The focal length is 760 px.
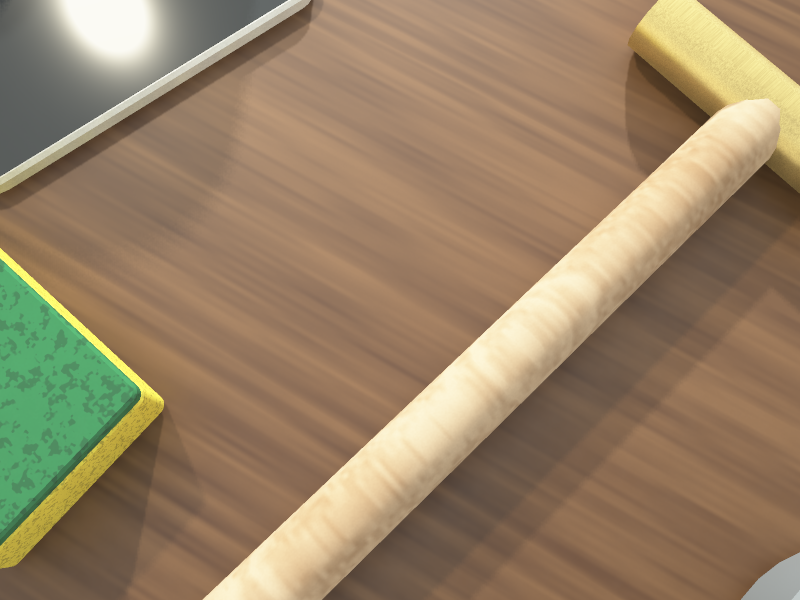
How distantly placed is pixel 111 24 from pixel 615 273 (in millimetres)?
209

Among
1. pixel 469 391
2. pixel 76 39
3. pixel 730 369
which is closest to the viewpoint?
pixel 469 391

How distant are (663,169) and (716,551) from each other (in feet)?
0.423

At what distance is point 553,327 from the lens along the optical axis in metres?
0.243

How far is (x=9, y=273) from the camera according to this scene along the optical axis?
0.788ft

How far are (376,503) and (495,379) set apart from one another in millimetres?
53

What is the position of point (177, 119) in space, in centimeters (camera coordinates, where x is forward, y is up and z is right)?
(29.0, 6.9, -8.4)

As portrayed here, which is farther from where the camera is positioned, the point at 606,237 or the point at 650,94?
the point at 650,94

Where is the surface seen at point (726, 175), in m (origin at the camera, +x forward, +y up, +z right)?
(0.260, 0.042, 0.111)

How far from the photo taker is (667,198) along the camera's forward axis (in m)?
0.255

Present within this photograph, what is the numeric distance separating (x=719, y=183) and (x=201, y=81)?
0.635 feet

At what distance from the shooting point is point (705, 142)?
0.863ft

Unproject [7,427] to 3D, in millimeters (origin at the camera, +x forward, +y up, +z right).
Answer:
(228, -38, -117)

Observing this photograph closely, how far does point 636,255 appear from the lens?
25.1 centimetres

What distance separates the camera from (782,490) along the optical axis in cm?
25.5

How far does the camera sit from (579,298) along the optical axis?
0.807 feet

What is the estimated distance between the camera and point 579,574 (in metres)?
0.248

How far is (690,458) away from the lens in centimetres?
25.8

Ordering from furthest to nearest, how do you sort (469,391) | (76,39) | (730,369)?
(76,39)
(730,369)
(469,391)

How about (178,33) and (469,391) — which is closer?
(469,391)

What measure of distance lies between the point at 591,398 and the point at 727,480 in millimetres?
52

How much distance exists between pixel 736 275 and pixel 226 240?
0.606 feet

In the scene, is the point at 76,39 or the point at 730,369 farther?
the point at 76,39
